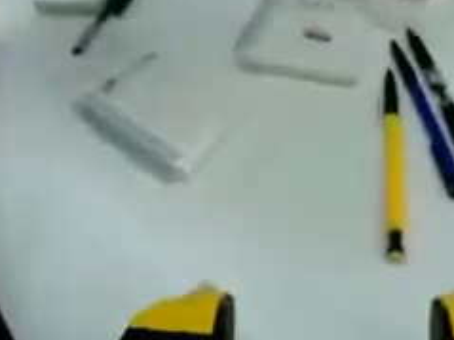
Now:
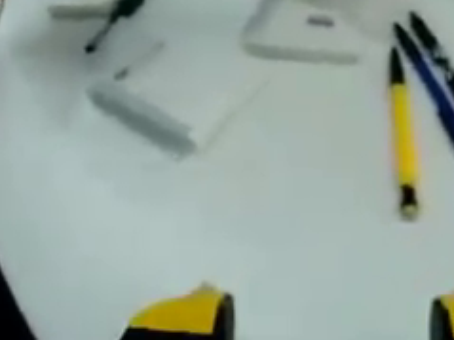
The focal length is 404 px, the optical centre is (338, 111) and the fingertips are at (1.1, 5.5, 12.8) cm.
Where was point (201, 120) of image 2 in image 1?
[190, 143]
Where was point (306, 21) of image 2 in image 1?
[303, 35]
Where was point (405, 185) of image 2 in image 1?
[393, 229]
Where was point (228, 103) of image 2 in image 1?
[219, 125]
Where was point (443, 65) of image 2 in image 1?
[439, 92]
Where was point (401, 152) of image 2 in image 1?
[391, 192]
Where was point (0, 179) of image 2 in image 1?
out of view
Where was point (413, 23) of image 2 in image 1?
[410, 42]
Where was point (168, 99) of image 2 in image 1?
[156, 119]
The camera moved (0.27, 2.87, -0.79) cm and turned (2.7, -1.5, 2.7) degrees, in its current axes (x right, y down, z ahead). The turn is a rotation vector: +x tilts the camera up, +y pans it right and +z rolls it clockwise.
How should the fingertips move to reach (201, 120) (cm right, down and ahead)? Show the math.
Same point in image 1: (190, 143)
Lens distortion: small
Corrected for the turn = (190, 143) rotated by (-2.7, 1.5, -2.7) degrees = (203, 169)
Disparity in y = 169 - 120 = 49 px
Pixels from centre = 169 - 111 = 58 px
Depth = (focal length * move down - pixels from centre * move ahead) / disparity = (404 * 2.87 - 58 * (-0.79)) / 49 = (1159.48 - (-45.82)) / 49 = 1205.3 / 49 = 24.6 cm
Right of the camera ≈ -8.7 cm
Down from the camera ≈ 0.5 cm
From the fingertips = (right, down, depth) - fingertips = (-8.7, 0.5, 24.6) - (1.1, 5.5, 12.8) = (-9.8, -5.0, 11.8) cm
Between the fingers? no
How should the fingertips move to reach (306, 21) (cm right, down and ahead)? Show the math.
Same point in image 1: (303, 35)
Lens distortion: small
Corrected for the turn = (303, 35) rotated by (-2.7, 1.5, -2.7) degrees = (311, 56)
Disparity in y = 56 - 21 = 35 px
Pixels from centre = 56 - 111 = -55 px
Depth = (focal length * move down - pixels from centre * move ahead) / disparity = (404 * 2.87 - (-55) * (-0.79)) / 35 = (1159.48 - 43.45) / 35 = 1116.03 / 35 = 31.9 cm
Right of the camera = (x - centre x) * depth / focal length = (306 - 338) * 31.9 / 404 = -2.5 cm
Down from the camera = (y - centre y) * depth / focal length = (21 - 111) * 31.9 / 404 = -7.1 cm
From the fingertips = (right, down, depth) - fingertips = (-2.5, -7.1, 31.9) - (1.1, 5.5, 12.8) = (-3.6, -12.6, 19.1) cm
Between the fingers? no
